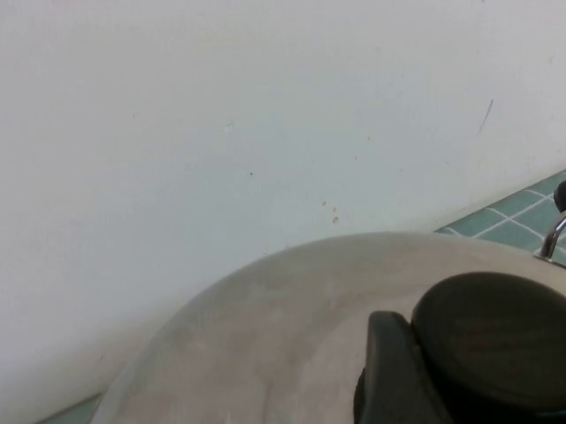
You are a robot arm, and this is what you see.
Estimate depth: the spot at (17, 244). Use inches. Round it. 12 in.
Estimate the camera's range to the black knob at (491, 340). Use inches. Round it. 4 in.
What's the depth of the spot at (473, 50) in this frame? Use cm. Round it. 39 cm.
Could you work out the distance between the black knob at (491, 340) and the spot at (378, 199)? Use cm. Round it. 33 cm.
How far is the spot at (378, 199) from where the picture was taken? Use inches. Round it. 16 in.
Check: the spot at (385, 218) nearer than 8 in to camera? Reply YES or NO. NO.
